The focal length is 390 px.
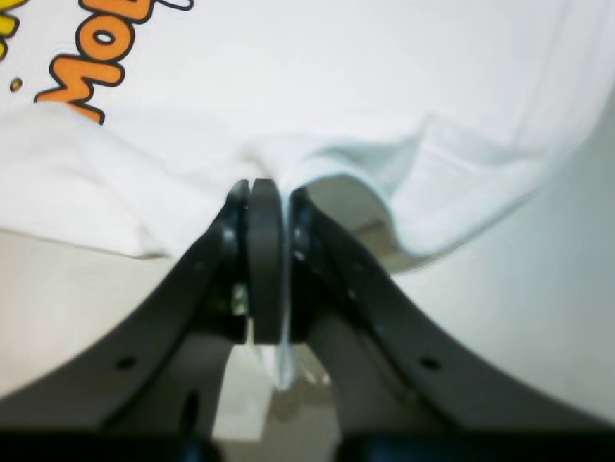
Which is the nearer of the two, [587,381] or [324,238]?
[324,238]

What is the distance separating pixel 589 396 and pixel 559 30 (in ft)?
0.575

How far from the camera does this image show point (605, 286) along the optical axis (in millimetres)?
178

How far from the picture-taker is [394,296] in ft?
0.250

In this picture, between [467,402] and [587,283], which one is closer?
[467,402]

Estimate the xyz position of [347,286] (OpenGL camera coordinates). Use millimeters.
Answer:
(8, -11, -78)

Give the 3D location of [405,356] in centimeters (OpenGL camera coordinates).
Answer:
(1.5, -2.0, -6.1)

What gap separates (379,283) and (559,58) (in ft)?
0.603

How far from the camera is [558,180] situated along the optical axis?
0.612ft

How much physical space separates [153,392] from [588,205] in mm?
206

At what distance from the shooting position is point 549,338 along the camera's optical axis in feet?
0.590

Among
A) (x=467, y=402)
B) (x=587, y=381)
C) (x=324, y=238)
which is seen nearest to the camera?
(x=467, y=402)

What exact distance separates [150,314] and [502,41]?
0.211 metres

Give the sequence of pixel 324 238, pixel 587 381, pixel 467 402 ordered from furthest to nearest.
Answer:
pixel 587 381
pixel 324 238
pixel 467 402

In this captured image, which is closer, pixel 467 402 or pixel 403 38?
pixel 467 402

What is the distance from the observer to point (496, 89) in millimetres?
189

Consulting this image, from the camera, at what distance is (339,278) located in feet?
0.270

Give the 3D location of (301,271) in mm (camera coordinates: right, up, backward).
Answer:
(-2, -10, -96)

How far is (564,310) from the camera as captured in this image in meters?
0.180

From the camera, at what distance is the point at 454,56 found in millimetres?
197

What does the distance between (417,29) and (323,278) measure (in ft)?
0.570

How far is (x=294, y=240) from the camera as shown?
0.322ft
